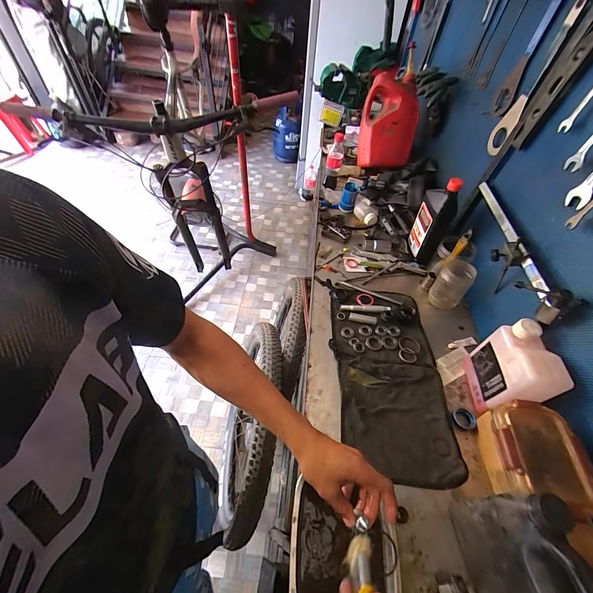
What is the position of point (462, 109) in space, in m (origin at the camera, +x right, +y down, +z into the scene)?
(0.515, -0.579, 0.867)

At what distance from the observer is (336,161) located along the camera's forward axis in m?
0.954

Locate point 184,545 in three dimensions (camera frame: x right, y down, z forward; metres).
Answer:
(-0.151, 0.336, 0.376)

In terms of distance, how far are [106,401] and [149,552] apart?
0.206m

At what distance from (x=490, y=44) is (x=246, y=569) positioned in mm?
1852

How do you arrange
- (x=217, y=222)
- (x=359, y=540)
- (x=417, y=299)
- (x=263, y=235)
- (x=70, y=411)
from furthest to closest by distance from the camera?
(x=263, y=235), (x=217, y=222), (x=417, y=299), (x=359, y=540), (x=70, y=411)

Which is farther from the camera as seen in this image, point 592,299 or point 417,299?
point 417,299

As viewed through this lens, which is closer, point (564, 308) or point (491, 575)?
point (491, 575)

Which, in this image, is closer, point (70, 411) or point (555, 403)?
point (70, 411)

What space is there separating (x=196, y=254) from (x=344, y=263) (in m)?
0.716

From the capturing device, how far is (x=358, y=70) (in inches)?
60.81

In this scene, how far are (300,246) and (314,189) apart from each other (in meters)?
0.563

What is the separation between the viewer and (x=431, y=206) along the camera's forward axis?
0.699 m

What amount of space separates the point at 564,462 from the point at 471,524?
15.7 cm

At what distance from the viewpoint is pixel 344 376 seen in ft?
1.931

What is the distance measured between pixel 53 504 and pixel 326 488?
0.995 ft

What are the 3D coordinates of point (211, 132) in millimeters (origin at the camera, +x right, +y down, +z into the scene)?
(-751, -1450, 2473)

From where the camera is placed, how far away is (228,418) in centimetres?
127.1

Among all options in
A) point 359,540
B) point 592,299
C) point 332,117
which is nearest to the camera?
point 359,540

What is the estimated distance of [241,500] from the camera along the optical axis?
0.675 metres

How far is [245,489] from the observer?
0.668m

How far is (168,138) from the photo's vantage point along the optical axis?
819 millimetres

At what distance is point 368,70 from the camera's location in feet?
4.834
